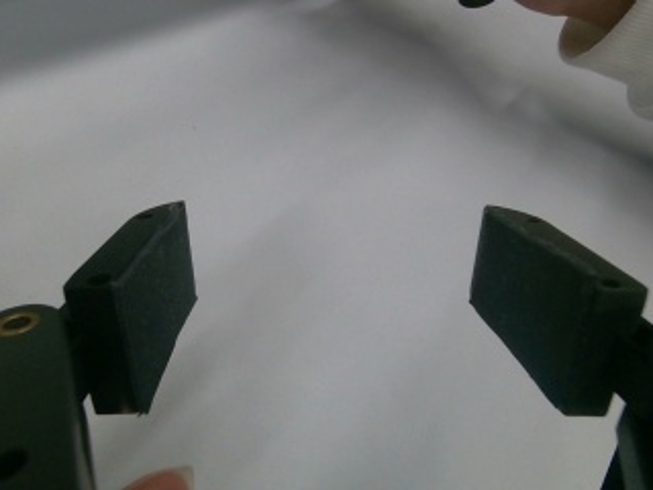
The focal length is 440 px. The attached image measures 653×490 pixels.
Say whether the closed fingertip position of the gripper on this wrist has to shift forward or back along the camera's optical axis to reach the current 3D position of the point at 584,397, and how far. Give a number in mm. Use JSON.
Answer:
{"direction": "back", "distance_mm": 30}

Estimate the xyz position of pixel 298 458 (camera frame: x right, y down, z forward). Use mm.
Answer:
(-9, 66, 136)

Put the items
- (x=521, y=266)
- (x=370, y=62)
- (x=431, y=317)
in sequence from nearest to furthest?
(x=521, y=266) < (x=431, y=317) < (x=370, y=62)

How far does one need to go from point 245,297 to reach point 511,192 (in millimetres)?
156

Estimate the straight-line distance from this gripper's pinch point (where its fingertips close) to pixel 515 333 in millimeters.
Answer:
43

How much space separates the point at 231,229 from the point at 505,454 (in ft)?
0.425

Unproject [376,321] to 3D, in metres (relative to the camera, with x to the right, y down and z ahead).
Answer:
(0.019, 0.029, 0.170)

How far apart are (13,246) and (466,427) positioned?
0.165 meters

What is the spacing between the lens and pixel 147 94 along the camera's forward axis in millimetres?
181

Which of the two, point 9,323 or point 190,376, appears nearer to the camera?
point 9,323

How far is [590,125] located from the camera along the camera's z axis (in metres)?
0.303

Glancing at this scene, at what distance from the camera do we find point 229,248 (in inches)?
6.37

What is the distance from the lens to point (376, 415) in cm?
15.2

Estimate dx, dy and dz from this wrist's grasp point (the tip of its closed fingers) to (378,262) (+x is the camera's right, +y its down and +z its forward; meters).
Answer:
(0.017, 0.005, 0.072)

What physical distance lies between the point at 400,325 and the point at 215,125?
0.113 metres

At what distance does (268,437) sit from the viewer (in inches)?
5.33

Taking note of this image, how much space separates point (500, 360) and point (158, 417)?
0.132m

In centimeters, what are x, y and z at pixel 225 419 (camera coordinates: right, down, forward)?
(-3.1, 5.3, 13.3)

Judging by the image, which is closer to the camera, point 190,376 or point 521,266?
point 521,266

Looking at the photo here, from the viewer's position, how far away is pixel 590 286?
0.077 meters

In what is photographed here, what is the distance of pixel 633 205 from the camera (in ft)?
0.907

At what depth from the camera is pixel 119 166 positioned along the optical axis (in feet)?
0.527

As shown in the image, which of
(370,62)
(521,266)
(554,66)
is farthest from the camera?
(554,66)

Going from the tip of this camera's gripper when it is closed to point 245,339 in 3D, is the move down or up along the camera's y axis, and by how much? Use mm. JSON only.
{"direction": "down", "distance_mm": 30}

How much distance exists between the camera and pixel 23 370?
5.9 centimetres

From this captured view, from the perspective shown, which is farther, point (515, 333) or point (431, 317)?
point (431, 317)

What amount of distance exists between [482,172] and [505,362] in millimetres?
102
